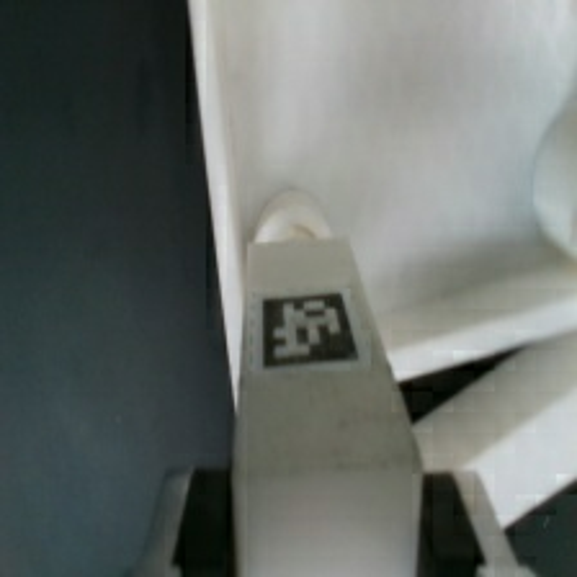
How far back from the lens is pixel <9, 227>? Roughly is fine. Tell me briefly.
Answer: Pixel <9, 227> sits about 163 millimeters away.
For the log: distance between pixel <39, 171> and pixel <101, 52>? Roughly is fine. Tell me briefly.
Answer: I get 37 millimeters.
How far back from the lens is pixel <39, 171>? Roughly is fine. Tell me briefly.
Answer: Somewhere near 161 millimeters.
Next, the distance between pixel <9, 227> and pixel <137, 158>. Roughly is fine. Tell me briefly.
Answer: approx 55 millimeters
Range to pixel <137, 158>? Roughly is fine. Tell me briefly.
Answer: The camera is 161 millimeters from pixel <137, 158>.
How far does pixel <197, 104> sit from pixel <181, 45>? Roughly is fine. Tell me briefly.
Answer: Around 13 millimeters.
